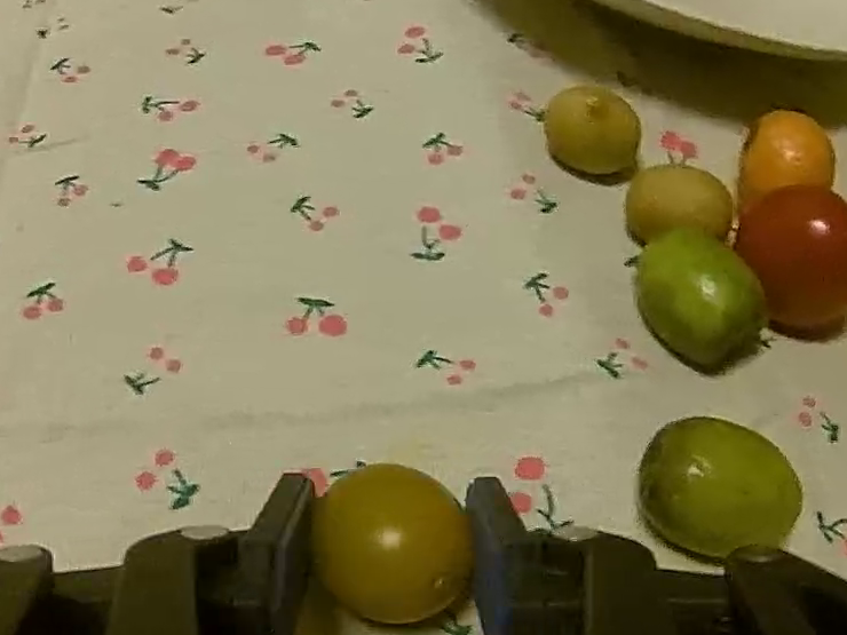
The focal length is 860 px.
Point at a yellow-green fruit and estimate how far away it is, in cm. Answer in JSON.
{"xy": [393, 540], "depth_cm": 13.2}
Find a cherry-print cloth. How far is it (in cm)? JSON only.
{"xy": [69, 215], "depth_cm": 21.2}
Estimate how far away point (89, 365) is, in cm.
18.3
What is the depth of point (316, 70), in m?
0.26
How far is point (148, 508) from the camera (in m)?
0.16
